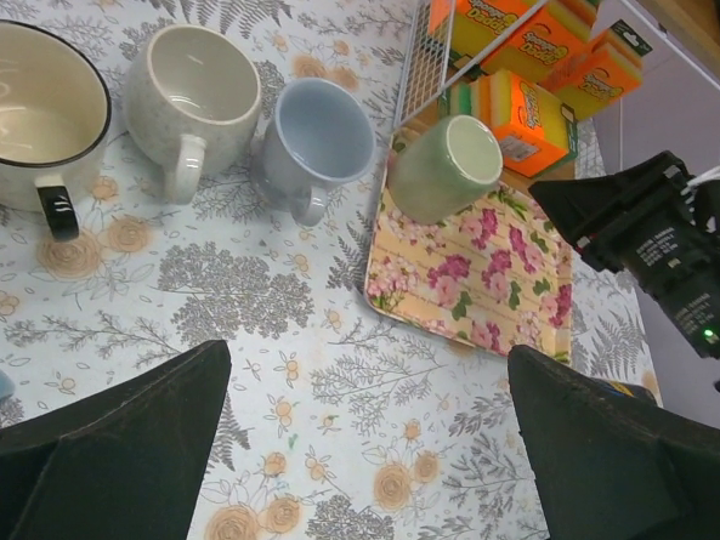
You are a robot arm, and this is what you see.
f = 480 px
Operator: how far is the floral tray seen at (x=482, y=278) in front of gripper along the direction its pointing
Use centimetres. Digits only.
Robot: 28.2
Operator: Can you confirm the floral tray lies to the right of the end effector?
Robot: yes
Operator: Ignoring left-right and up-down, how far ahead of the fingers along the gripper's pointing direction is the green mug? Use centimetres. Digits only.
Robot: 28.6
